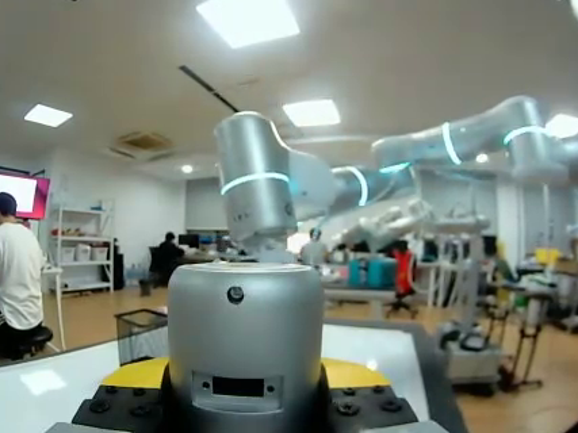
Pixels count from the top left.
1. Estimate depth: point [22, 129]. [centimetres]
I'd say 270.6 cm.
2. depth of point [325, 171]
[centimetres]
It's 45.7 cm away.
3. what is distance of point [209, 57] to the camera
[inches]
Close to 88.4 in.
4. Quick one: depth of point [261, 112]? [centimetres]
346.4 cm, roughly.
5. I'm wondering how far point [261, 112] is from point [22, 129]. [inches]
It's about 141.9 in.
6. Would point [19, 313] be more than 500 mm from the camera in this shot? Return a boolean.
True
